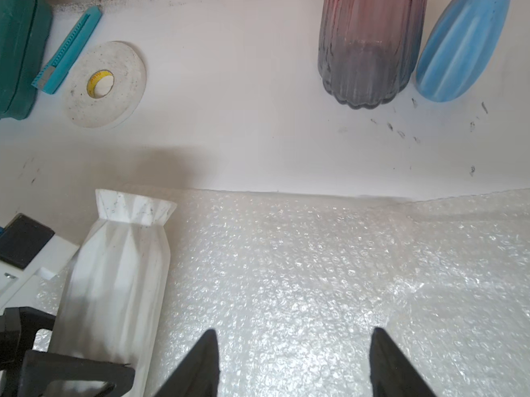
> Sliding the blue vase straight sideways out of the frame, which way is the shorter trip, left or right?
right
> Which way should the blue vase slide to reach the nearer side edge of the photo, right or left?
right
